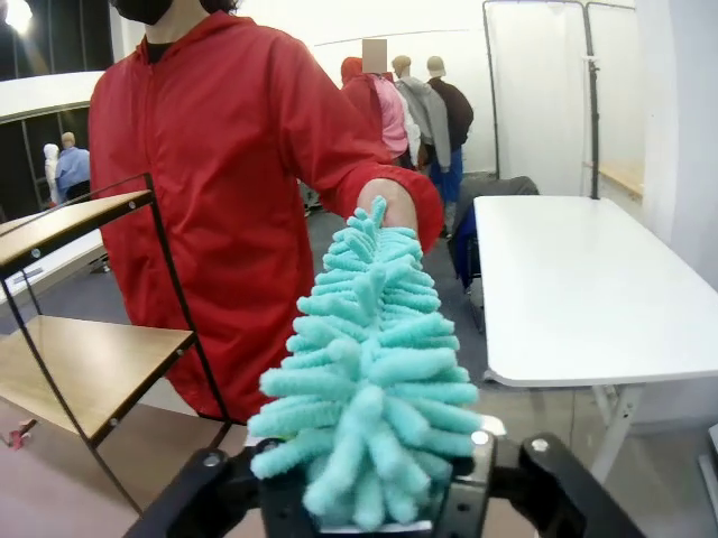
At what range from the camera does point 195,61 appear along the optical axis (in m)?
0.507

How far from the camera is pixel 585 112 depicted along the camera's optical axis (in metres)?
2.895

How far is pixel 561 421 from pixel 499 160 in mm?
2677

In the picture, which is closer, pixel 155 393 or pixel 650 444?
pixel 650 444

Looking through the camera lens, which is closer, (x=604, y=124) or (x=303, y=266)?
(x=303, y=266)

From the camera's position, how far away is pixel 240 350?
0.630 meters

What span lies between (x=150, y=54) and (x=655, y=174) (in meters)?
1.514

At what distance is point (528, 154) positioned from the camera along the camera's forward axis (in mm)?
3347

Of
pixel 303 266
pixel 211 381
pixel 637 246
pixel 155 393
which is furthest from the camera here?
pixel 155 393

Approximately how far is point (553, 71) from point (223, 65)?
3441 millimetres

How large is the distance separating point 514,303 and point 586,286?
0.192 metres

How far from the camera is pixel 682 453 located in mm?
1160

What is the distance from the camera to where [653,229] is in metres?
1.165

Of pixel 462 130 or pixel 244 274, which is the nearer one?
pixel 244 274

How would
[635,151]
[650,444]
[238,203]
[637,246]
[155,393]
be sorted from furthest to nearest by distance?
[635,151] > [155,393] > [650,444] > [637,246] > [238,203]

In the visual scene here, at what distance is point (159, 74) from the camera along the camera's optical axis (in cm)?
51.1

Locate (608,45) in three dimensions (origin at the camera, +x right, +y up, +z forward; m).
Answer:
(2.204, 2.094, 2.653)

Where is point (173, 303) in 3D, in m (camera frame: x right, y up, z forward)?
(-0.316, -0.038, 0.630)

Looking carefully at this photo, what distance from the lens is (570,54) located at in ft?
9.174

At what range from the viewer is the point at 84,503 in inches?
15.38

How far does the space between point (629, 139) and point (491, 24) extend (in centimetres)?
163.6

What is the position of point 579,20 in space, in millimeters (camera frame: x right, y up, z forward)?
(1927, 2293, 2642)

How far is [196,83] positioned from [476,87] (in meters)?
5.091
